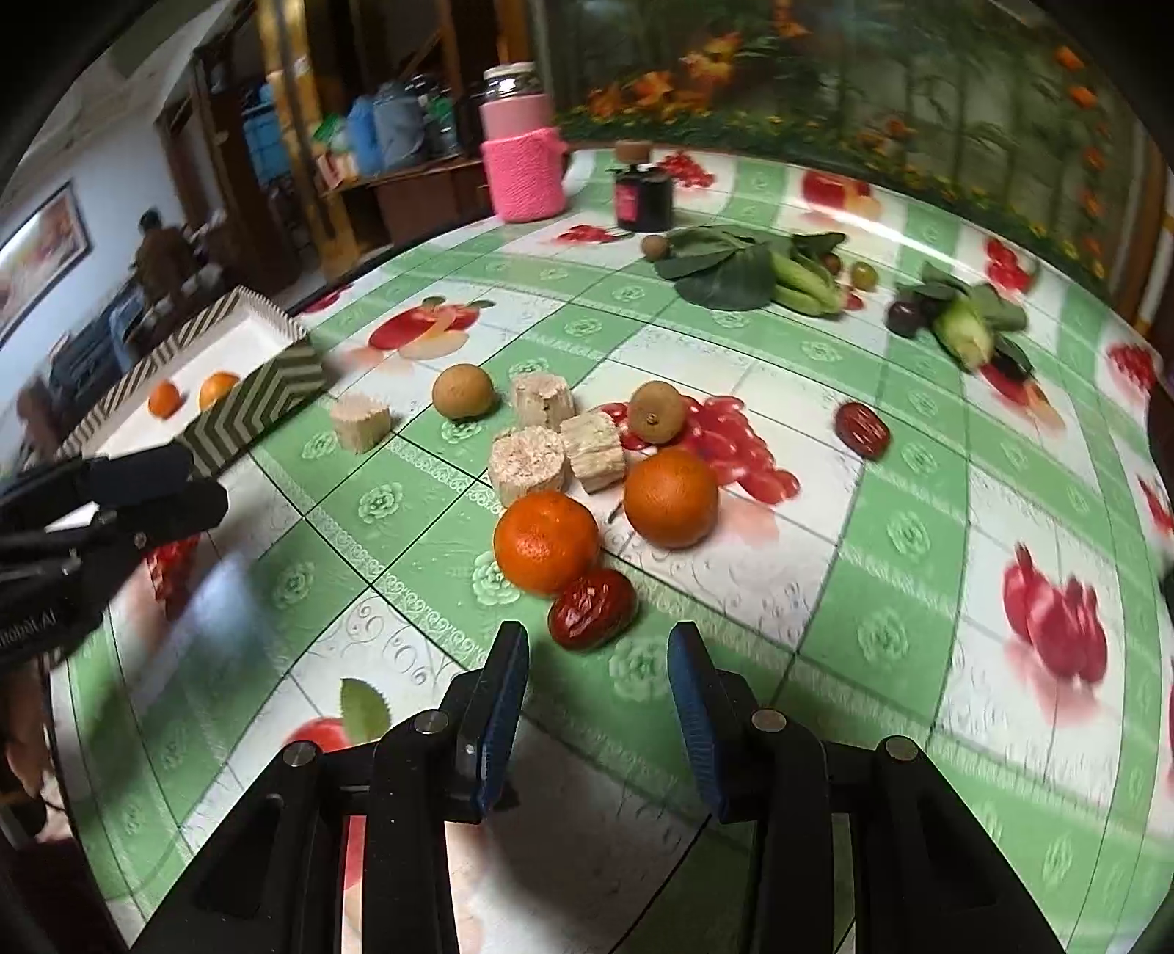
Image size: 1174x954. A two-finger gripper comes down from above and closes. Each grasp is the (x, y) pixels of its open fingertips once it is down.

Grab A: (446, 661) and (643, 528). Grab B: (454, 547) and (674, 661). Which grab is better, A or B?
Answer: B

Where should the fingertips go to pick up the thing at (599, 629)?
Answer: [[481, 556], [663, 602]]

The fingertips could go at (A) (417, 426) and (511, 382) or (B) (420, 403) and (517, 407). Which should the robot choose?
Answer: A

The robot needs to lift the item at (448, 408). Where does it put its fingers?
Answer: [[425, 438], [503, 375]]

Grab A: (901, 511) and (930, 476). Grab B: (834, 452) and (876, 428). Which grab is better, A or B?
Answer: B

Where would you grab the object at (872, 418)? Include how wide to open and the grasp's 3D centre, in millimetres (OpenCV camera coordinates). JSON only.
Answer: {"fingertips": [[823, 404], [893, 478]], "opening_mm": 50, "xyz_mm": [119, -37, 175]}

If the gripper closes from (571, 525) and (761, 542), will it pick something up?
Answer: No

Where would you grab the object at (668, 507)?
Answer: [[667, 445], [668, 613]]

